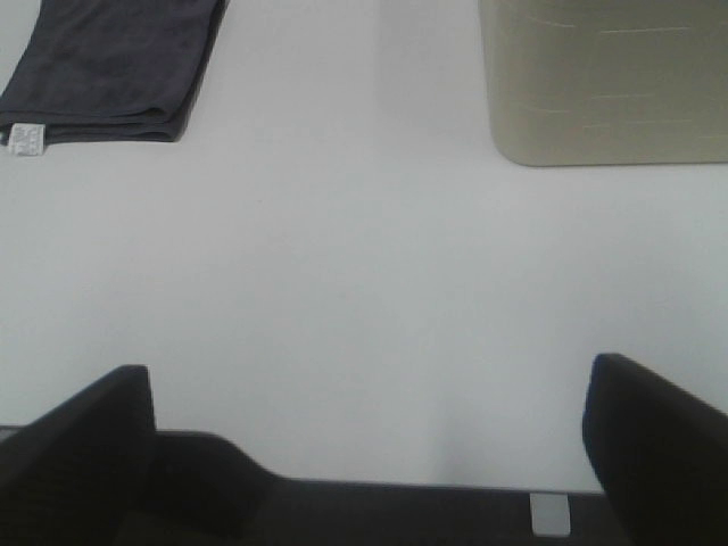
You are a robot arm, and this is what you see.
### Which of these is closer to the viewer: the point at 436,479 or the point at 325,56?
Of the point at 436,479 and the point at 325,56, the lower depth value goes to the point at 436,479.

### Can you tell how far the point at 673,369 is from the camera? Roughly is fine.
Seen from the camera, the point at 673,369 lies at a depth of 0.34 meters.

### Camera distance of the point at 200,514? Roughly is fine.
The distance from the camera to the point at 200,514 is 0.32 meters.

